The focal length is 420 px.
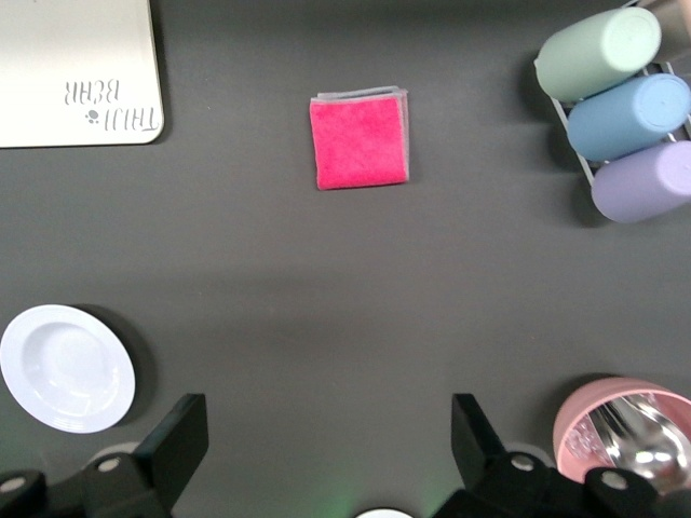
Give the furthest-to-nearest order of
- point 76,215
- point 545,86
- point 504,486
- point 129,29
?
point 76,215, point 129,29, point 545,86, point 504,486

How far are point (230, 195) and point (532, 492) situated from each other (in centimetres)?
55.3

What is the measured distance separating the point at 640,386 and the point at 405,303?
12.22 inches

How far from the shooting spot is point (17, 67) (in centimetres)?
57.0

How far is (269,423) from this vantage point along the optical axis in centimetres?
66.8

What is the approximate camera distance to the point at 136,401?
2.245ft

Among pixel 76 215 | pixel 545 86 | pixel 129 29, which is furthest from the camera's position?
pixel 76 215

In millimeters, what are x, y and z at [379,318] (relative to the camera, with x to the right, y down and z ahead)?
(44, 85, 607)

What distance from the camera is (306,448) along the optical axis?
67.1cm

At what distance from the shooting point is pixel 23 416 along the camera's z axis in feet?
2.35

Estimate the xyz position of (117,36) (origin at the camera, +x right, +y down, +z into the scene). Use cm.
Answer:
(-30.8, -29.7, 54.8)

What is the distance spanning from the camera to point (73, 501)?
0.325 feet

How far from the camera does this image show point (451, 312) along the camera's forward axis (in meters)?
0.59

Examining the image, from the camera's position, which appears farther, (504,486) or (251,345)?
(251,345)

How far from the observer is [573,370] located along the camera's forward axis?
0.60 meters

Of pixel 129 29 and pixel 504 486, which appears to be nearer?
pixel 504 486

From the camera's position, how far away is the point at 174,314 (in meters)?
0.64

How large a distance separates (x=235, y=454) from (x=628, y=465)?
22.77 inches

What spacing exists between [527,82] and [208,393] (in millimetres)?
640

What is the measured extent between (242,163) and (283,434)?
1.399ft

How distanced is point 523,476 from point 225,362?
609 millimetres

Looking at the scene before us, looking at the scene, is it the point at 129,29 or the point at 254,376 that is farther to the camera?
the point at 254,376

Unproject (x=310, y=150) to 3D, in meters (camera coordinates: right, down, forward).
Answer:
(-0.052, -0.147, 0.560)
